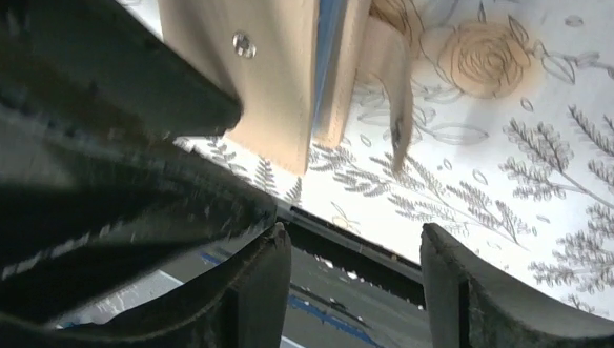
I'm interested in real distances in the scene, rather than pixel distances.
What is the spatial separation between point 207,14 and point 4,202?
85mm

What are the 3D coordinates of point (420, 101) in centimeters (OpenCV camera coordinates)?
(4.1, -2.6, 16.1)

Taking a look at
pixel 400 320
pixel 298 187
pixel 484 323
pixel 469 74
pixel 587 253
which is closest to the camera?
pixel 484 323

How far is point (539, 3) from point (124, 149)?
11.3 cm

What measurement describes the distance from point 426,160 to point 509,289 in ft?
0.31

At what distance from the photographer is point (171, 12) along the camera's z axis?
0.17 meters

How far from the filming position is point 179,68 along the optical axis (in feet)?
0.47

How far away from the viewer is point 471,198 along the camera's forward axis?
177mm

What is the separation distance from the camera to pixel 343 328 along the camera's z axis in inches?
11.67

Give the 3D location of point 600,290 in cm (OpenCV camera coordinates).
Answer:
(12.1, 4.8, 17.4)

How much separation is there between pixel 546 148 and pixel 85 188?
137 mm

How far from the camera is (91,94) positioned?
9.6cm

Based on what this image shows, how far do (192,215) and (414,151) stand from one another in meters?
0.09

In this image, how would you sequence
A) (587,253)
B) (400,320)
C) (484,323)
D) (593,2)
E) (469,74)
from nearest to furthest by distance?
(484,323), (593,2), (469,74), (587,253), (400,320)

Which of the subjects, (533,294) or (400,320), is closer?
(533,294)

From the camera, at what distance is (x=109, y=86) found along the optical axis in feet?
0.47

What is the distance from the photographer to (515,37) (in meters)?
0.13

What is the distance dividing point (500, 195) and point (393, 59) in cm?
6.7

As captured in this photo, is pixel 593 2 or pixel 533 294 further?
pixel 593 2

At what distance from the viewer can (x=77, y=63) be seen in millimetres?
135

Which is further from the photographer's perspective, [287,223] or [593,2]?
[287,223]

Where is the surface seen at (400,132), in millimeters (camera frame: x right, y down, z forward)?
(36, -16, 174)

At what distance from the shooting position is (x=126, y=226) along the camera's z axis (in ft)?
0.39
